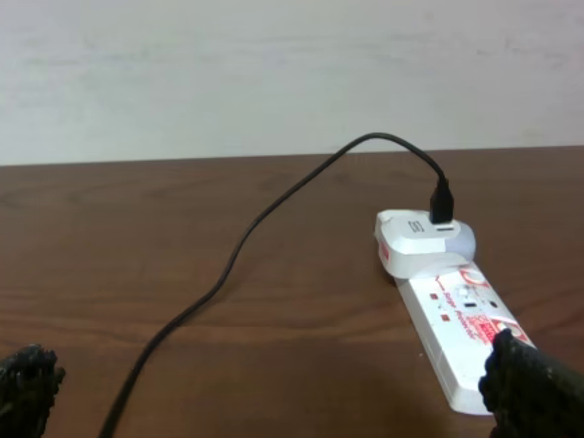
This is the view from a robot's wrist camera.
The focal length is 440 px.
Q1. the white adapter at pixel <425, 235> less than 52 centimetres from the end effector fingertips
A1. Yep.

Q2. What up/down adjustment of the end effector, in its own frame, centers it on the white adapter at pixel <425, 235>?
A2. Down by 7.3 centimetres.

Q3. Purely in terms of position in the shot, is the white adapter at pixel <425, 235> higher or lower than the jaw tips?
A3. Higher.

